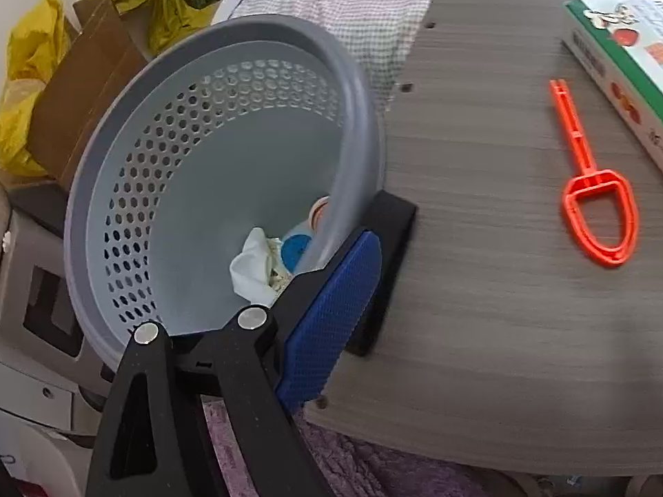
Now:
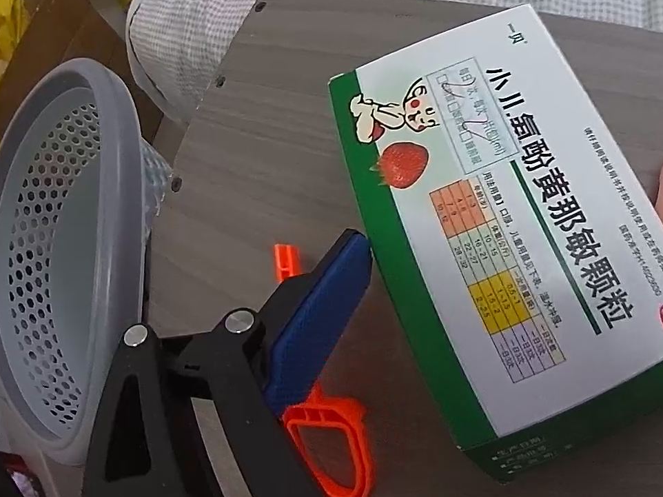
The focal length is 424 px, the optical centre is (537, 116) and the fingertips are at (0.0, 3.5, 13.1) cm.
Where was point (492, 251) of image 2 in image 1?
out of view
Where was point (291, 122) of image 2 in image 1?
[508, 41]
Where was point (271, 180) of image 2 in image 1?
[504, 71]
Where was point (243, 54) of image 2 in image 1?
[445, 9]
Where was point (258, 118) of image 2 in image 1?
[478, 41]
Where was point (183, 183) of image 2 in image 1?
[415, 85]
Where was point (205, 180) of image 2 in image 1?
[434, 79]
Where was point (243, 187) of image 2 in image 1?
[481, 78]
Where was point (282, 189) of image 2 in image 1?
[515, 74]
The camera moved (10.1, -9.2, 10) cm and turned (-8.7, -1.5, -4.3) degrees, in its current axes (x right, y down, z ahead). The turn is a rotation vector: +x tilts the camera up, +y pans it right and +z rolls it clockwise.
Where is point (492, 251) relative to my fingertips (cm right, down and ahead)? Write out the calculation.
Same point in image 1: out of view, so can't triangulate
Depth ≈ 10.9 cm
Right of the camera = (x - centre x) × depth / focal length = (492 - 537) × 10.9 / 424 = -1.2 cm
Down from the camera = (y - centre y) × depth / focal length = (251 - 116) × 10.9 / 424 = 3.5 cm
From the fingertips = (right, down, depth) - fingertips = (-1.2, 3.5, 10.9) - (0.0, 3.5, 13.1) = (-1.2, 0.0, -2.2) cm
Between the fingers? yes
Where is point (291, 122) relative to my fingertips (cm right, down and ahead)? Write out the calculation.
Same point in image 1: (508, 41)
Lens distortion: too large to triangulate
Depth ≈ 16.0 cm
Right of the camera ≈ -10.6 cm
Down from the camera ≈ 0.3 cm
From the fingertips = (right, down, depth) - fingertips = (-10.6, 0.3, 16.0) - (0.0, 3.5, 13.1) = (-10.6, -3.2, 2.9) cm
Between the fingers? no
